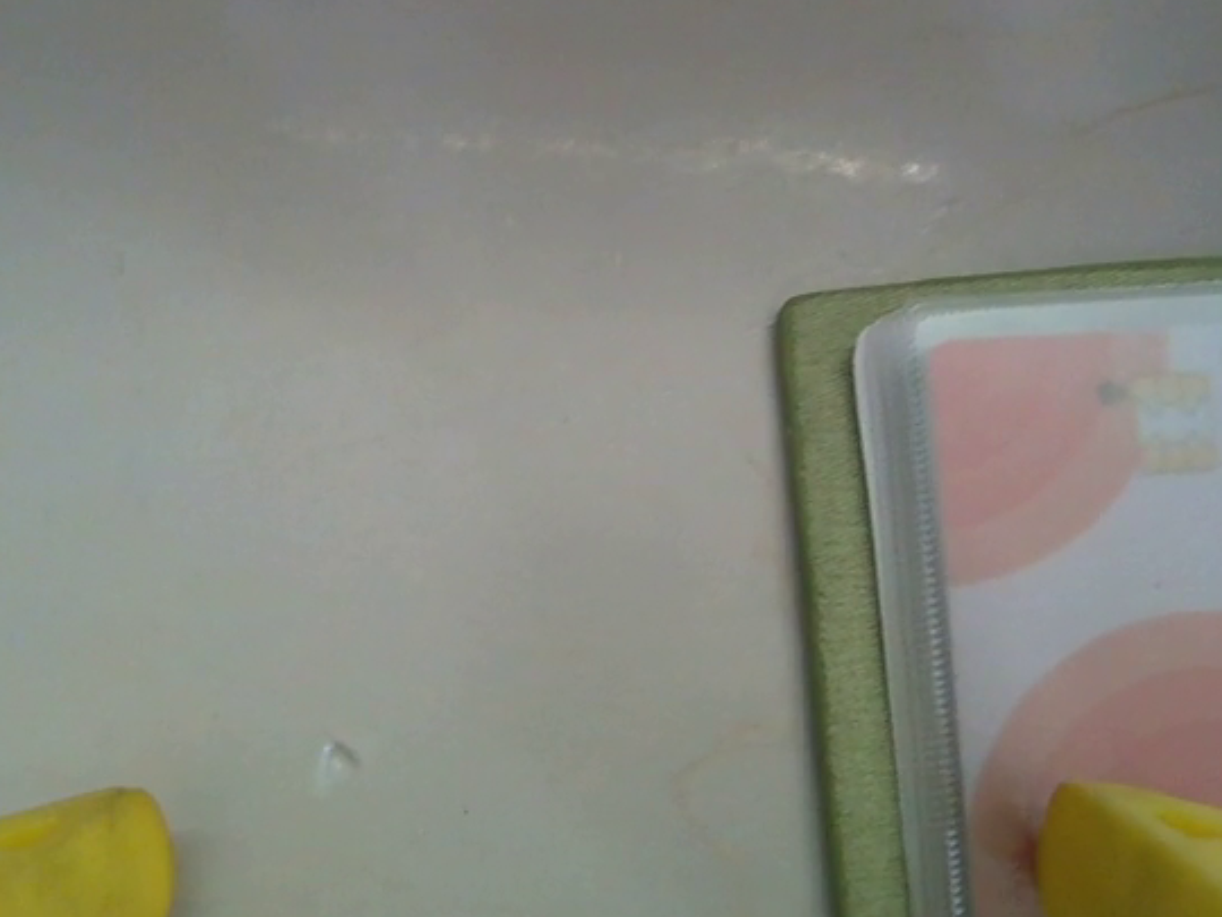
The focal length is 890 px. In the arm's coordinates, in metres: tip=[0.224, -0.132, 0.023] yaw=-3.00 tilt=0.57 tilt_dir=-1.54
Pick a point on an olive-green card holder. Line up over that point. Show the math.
Olive-green card holder: pixel (822, 639)
Where the gripper would land: (594, 807)
Error right in the image ≈ 0.027 m
Error up in the image ≈ 0.019 m
Image right, in the arm's axes = (cos(yaw), sin(yaw)) = (cos(-3.00), sin(-3.00)) = (-0.990, -0.141)
Image up, in the arm's axes = (-sin(yaw), cos(yaw)) = (0.141, -0.990)
Move = error right · image right + error up · image up = 0.027 · (-0.990, -0.141) + 0.019 · (0.141, -0.990) = (-0.024, -0.023) m
Target = tip + move = (0.224, -0.132) + (-0.024, -0.023) = (0.200, -0.155) m
Distance to move = √((-0.024)² + (-0.023)²) = 0.033 m
Lined up before moving (within 0.02 m)? 0.033 ≥ 0.02, so no
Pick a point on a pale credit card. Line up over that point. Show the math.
Pale credit card: pixel (1096, 503)
Where the gripper would land: (594, 807)
Error right in the image ≈ 0.056 m
Error up in the image ≈ 0.034 m
Image right, in the arm's axes = (cos(yaw), sin(yaw)) = (cos(-3.00), sin(-3.00)) = (-0.990, -0.141)
Image up, in the arm's axes = (-sin(yaw), cos(yaw)) = (0.141, -0.990)
Move = error right · image right + error up · image up = 0.056 · (-0.990, -0.141) + 0.034 · (0.141, -0.990) = (-0.051, -0.042) m
Target = tip + move = (0.224, -0.132) + (-0.051, -0.042) = (0.173, -0.174) m
Distance to move = √((-0.051)² + (-0.042)²) = 0.066 m
Lined up before moving (within 0.02 m)? 0.066 ≥ 0.02, so no
